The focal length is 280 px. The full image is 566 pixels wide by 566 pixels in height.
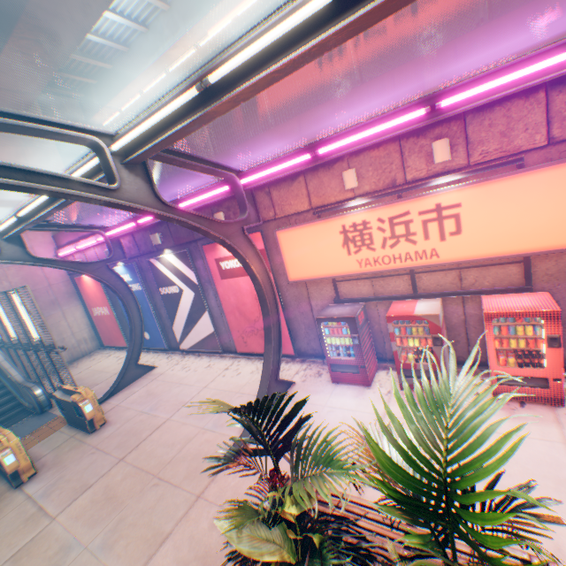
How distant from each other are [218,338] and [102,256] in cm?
772

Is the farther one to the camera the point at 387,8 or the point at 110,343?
the point at 110,343

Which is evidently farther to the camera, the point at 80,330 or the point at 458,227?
the point at 80,330

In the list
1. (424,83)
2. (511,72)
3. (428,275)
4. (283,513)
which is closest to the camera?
(283,513)

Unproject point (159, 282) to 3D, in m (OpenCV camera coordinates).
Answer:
(-5.32, -0.02, 12.20)

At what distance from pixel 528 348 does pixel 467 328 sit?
1361 mm

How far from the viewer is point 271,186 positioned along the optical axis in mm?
8148

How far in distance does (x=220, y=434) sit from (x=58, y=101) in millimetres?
21755

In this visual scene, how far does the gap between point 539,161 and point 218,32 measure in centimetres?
1470

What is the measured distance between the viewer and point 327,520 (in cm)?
281

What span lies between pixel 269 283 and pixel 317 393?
132 inches

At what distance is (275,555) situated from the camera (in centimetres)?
252

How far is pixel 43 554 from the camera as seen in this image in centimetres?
536

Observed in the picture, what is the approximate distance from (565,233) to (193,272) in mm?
10377

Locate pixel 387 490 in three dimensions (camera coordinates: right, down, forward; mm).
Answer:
(838, 1657, 2262)

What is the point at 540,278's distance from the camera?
5.82 metres

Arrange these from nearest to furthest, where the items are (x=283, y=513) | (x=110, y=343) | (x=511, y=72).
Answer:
(x=283, y=513) → (x=511, y=72) → (x=110, y=343)

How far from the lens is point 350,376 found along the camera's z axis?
303 inches

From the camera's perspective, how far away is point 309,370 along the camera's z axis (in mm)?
9000

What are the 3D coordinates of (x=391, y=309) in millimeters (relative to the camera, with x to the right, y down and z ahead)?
(2635, 635, 6883)

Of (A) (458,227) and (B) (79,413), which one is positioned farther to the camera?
(B) (79,413)

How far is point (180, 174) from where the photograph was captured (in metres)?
9.78

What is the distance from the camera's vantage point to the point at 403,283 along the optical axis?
7227 millimetres
